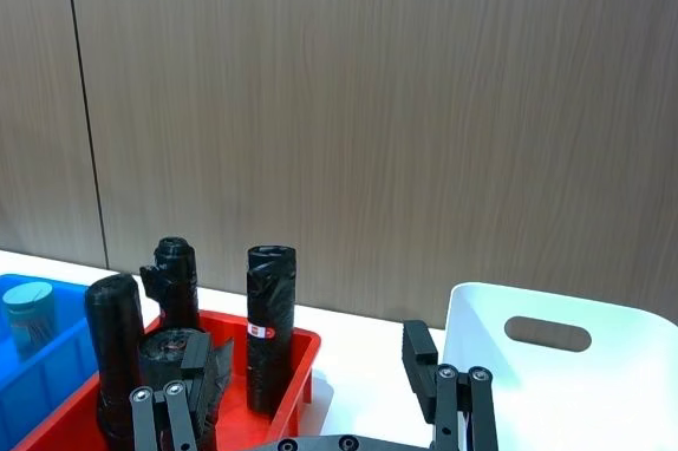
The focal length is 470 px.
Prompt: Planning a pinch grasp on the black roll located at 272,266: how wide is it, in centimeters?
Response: 4.0 cm

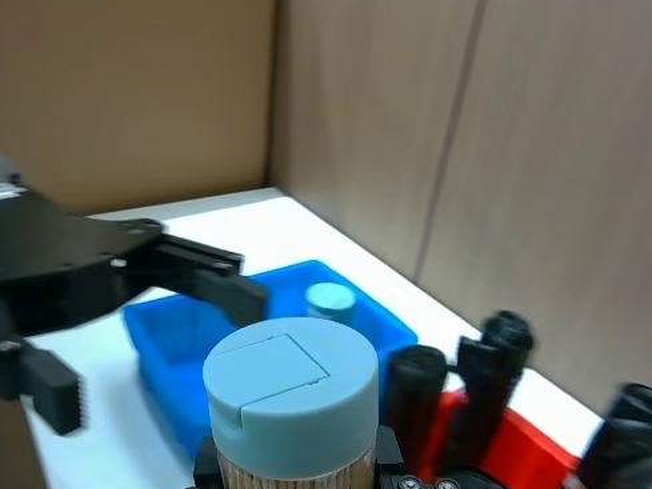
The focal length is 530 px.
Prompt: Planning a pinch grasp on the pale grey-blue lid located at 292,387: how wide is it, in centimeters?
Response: 4.2 cm

